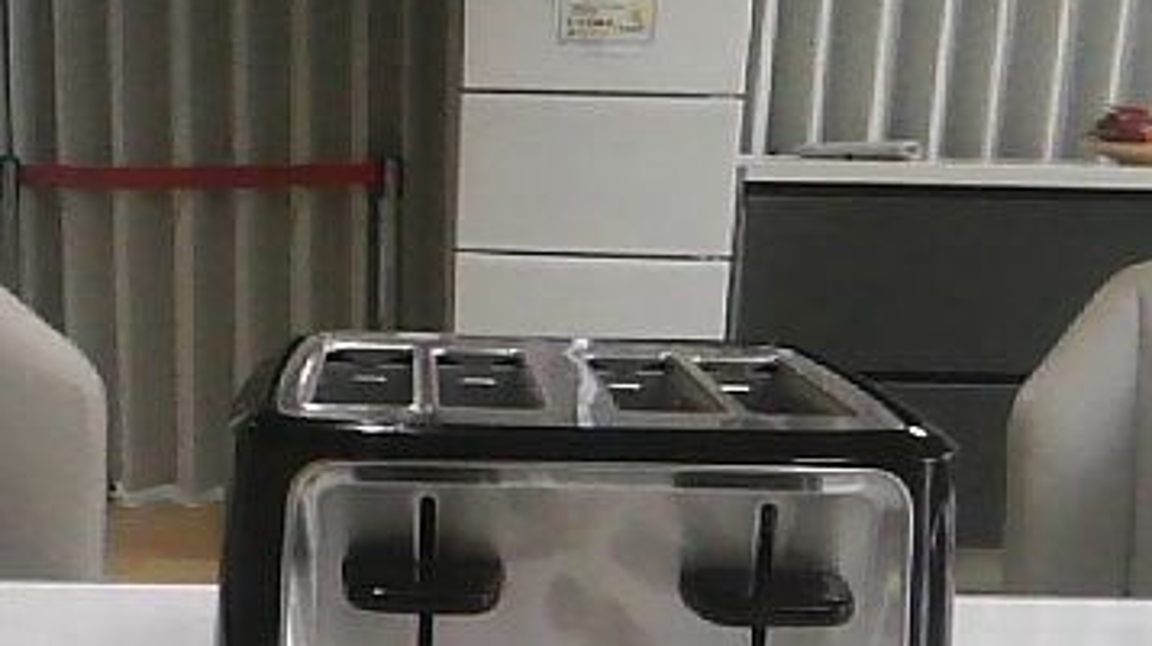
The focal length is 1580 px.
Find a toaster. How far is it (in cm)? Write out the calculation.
Pixel: (646, 573)
Edge pixels: (220, 590), (948, 633)
Size in pixels = √((948 - 220)² + (633 - 590)²) = 729 px
Physical size ≈ 25.2 cm
Depth = focal length · physical size / size in pixels = 1580 · 25.2 / 729 = 54.6 cm
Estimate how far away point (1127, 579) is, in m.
1.730
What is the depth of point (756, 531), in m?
0.534
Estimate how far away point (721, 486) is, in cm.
53.0
